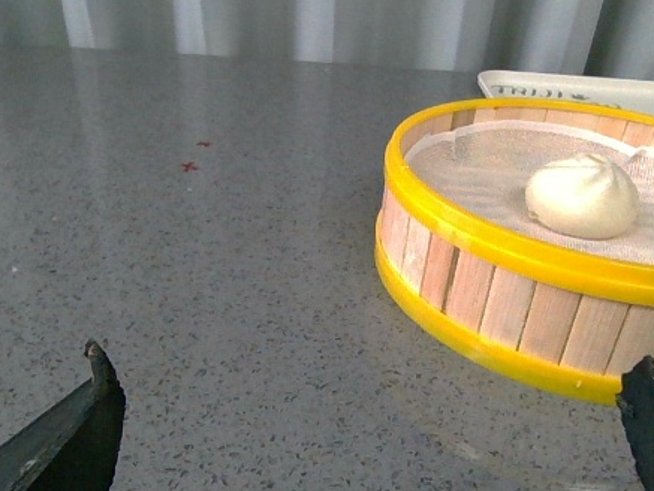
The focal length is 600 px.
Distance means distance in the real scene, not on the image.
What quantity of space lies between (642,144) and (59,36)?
0.683 m

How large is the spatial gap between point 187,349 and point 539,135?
0.280 metres

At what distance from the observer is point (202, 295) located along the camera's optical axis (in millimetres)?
304

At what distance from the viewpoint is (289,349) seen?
272 millimetres

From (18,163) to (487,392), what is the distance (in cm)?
36.7

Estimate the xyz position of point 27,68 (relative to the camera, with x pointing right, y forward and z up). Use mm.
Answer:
(-339, 671, 201)

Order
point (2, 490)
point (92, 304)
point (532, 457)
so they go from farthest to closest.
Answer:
point (92, 304) → point (532, 457) → point (2, 490)

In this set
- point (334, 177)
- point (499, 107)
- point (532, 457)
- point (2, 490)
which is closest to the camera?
point (2, 490)

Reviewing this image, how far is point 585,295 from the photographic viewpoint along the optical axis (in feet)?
0.765

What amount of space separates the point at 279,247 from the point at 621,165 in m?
0.236

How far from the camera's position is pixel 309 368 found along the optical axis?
26.1cm

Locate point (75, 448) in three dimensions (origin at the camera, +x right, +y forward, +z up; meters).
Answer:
(-0.034, 0.079, -0.028)

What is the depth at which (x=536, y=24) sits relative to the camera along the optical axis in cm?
71.5

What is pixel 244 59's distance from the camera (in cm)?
75.6

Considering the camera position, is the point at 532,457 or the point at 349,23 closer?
the point at 532,457

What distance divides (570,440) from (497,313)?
5.8 centimetres

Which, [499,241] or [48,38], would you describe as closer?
[499,241]

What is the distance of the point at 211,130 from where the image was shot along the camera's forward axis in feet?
1.694

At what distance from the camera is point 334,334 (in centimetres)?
28.3

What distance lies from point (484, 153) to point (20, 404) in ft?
1.021

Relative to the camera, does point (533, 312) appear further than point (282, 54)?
No

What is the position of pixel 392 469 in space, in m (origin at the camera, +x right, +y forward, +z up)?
(0.024, 0.217, -0.082)

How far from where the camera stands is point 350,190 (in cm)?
42.3
